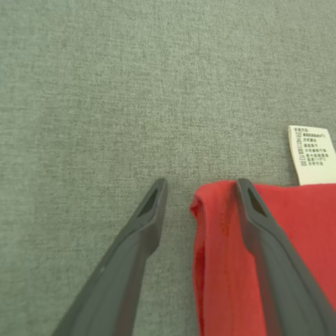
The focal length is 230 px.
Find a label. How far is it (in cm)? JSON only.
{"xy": [314, 155], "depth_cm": 11.3}
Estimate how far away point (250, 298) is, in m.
0.095
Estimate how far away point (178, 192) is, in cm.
9.8
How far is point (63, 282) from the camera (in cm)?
8.4
